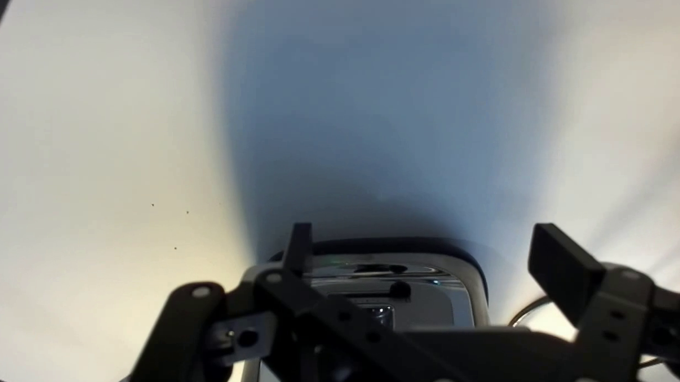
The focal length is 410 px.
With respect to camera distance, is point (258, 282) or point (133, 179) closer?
point (258, 282)

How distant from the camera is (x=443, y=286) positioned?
0.255 metres

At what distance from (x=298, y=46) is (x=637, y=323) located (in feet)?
0.656

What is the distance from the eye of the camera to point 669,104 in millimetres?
232

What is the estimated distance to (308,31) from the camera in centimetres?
22.4

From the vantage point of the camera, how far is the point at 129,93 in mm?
252

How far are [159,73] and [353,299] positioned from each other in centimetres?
18.2

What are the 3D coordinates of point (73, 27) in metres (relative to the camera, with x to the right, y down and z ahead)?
(-0.150, -0.092, 0.232)

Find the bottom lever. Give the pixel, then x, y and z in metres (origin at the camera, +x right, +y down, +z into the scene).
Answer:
(399, 290), at (0.038, 0.063, 0.258)

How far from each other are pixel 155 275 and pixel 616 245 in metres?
0.362

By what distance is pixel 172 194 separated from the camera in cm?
29.4

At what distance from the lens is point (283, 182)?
11.13 inches

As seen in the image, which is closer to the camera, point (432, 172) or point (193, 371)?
point (193, 371)

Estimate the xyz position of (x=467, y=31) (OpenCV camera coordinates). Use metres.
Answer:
(0.069, -0.086, 0.218)

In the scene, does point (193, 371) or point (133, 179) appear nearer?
point (193, 371)

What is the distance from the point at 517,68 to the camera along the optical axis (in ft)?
0.746

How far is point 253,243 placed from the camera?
317 millimetres
